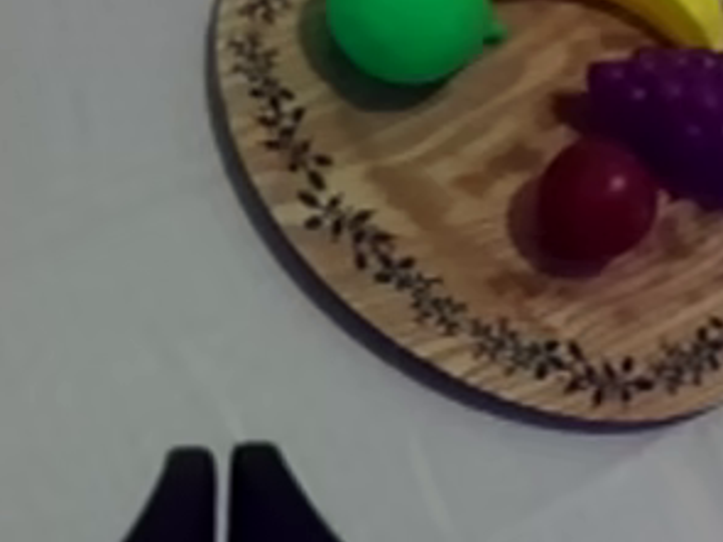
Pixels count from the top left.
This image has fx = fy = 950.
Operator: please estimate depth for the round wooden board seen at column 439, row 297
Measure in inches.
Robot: 14.9 inches.
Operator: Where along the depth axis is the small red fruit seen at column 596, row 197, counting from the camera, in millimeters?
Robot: 375 millimeters from the camera.
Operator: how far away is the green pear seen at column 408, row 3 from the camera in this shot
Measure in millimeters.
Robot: Somewhere near 382 millimeters.
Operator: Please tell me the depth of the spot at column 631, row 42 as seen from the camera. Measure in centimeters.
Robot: 47.4 centimeters from the camera.
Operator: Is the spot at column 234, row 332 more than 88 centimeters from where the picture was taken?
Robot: No
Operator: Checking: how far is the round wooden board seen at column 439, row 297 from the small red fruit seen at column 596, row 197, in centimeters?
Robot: ~7.6 centimeters
